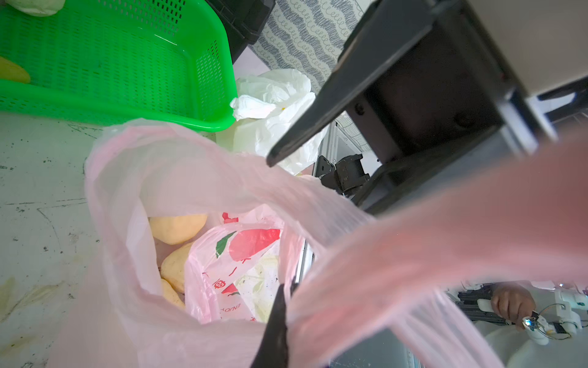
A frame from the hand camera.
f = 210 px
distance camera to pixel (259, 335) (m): 0.145
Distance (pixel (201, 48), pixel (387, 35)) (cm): 45.1
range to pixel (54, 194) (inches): 9.8
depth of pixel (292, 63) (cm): 67.0
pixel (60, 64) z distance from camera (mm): 288
